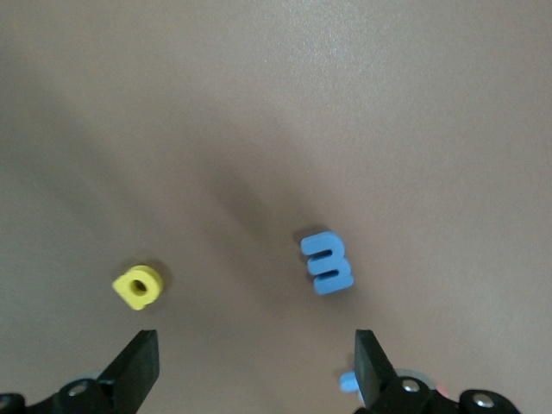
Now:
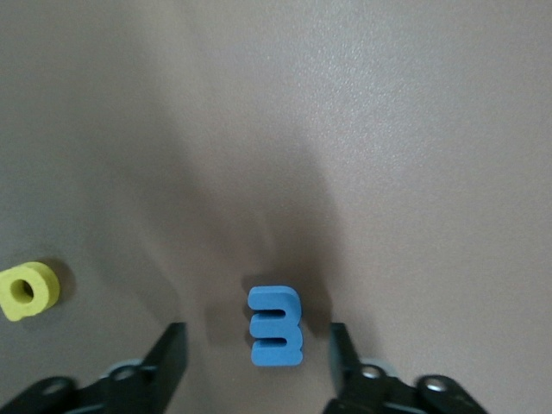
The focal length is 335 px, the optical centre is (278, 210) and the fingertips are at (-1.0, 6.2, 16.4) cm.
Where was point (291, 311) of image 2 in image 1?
[336, 249]
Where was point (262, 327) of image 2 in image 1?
[318, 266]
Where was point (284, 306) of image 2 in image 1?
[330, 246]
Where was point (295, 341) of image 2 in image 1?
[345, 269]
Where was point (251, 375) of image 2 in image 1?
[318, 302]
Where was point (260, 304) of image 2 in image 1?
[312, 250]
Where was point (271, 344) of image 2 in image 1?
[327, 276]
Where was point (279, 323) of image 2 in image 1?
[329, 260]
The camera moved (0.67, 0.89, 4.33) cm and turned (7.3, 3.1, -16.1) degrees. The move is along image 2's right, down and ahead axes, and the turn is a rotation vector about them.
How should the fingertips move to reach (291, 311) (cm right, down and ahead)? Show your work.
Same point in image 1: (336, 249)
Lens distortion: small
Without the rotation = (336, 249) rotated by (-7.3, -3.1, 16.1) degrees = (300, 305)
Shift in x = 300 - 291 = 9 px, too small to triangulate
Depth ≈ 15.0 cm
Right of the camera = (x - centre x) * depth / focal length = (291 - 278) * 15.0 / 335 = 0.6 cm
Down from the camera = (y - centre y) * depth / focal length = (311 - 210) * 15.0 / 335 = 4.5 cm
Offset = (right, down, depth) - fingertips = (0.6, 4.5, 15.0) - (-1.0, 6.2, 16.4) = (1.6, -1.7, -1.4) cm
Is that point where the fingertips would close? maybe
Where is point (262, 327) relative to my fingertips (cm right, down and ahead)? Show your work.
Same point in image 1: (318, 266)
Lens distortion: small
Without the rotation = (318, 266) rotated by (-7.3, -3.1, 16.1) degrees = (277, 317)
Shift in x = 277 - 262 = 15 px
Pixels from centre = 277 - 278 = -1 px
Depth = (focal length * move right - pixels from centre * move ahead) / shift = (335 * 0.67 - (-1) * 4.33) / 15 = (224.45 - (-4.33)) / 15 = 228.78 / 15 = 15.3 cm
Right of the camera = (x - centre x) * depth / focal length = (262 - 278) * 15.3 / 335 = -0.7 cm
Down from the camera = (y - centre y) * depth / focal length = (327 - 210) * 15.3 / 335 = 5.3 cm
Offset = (right, down, depth) - fingertips = (-0.7, 5.3, 15.3) - (-1.0, 6.2, 16.4) = (0.3, -0.9, -1.1) cm
Is that point where the fingertips would close? maybe
